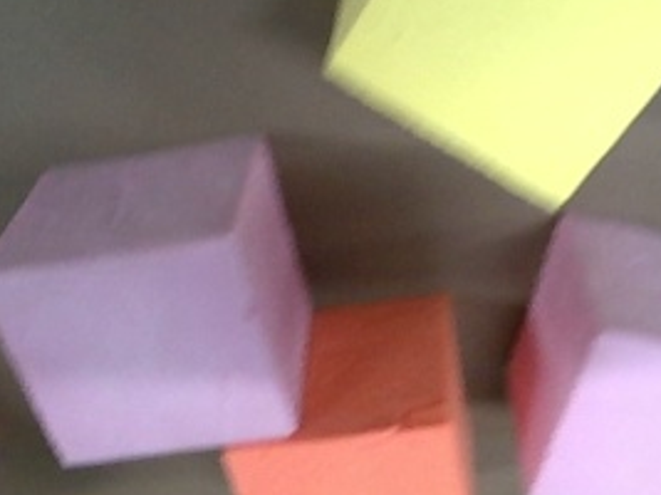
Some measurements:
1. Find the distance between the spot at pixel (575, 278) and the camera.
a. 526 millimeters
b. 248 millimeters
b
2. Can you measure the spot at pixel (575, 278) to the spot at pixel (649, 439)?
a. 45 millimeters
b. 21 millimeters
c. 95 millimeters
a
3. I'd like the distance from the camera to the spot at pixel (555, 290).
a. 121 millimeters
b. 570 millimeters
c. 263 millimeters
c
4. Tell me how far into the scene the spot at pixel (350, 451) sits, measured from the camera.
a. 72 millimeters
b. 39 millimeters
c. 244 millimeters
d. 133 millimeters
c
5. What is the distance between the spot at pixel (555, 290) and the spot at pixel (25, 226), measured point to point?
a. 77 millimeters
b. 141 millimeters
b
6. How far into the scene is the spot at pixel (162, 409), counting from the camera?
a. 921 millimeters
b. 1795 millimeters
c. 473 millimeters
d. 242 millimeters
d
